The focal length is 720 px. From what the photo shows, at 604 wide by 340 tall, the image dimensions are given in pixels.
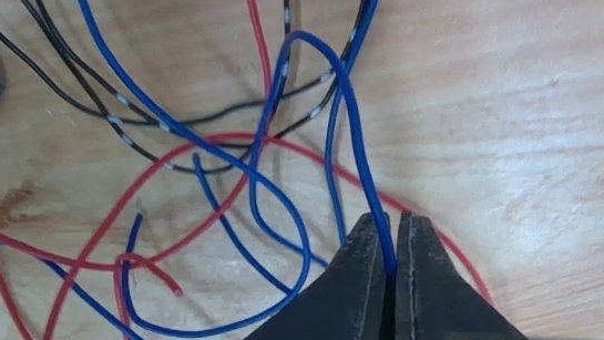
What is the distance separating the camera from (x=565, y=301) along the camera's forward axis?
7.69 inches

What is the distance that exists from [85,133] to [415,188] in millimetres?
92

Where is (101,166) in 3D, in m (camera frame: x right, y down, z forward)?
(-0.055, -0.001, 0.207)

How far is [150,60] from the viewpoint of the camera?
0.199m

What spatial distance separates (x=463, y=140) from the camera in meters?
0.191

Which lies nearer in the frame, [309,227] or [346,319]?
[346,319]

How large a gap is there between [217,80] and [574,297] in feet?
0.381

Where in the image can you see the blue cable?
(357, 147)

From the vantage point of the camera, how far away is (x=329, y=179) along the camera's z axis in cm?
19.8

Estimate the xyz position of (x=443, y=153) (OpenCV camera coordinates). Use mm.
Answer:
(39, -5, 192)

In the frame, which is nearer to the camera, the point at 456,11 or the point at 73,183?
the point at 456,11

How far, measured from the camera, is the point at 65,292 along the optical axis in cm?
21.5

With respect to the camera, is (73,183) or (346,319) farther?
(73,183)

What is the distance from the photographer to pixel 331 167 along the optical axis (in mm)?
198

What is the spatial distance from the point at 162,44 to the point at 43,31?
0.106ft

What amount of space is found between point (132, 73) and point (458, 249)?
0.102 meters

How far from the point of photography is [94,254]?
0.212 m

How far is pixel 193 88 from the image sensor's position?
0.199 m
